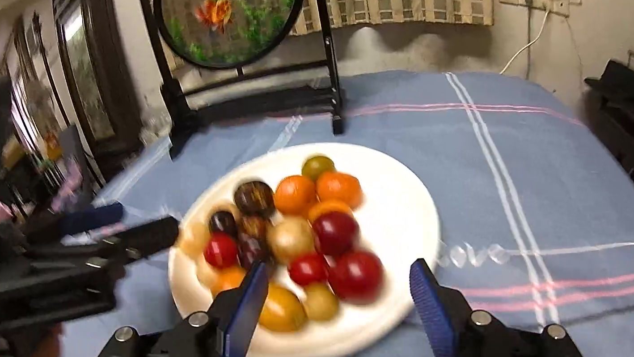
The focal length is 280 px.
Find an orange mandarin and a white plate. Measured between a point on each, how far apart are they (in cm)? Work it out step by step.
Orange mandarin: at (295, 196), depth: about 25.8 cm
White plate: at (402, 207), depth: about 25.9 cm
Gap in the image plane: about 10.2 cm
Depth gap = 25.9 - 25.8 = 0.1 cm
Total distance = sqrt(gap in the image plane^2 + depth gap^2) = sqrt(10.2^2 + 0.1^2) = 10.2 cm
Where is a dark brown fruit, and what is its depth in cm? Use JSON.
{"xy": [254, 197], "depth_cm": 27.1}
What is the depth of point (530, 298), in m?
0.17
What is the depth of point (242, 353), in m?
0.08
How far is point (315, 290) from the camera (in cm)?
19.1
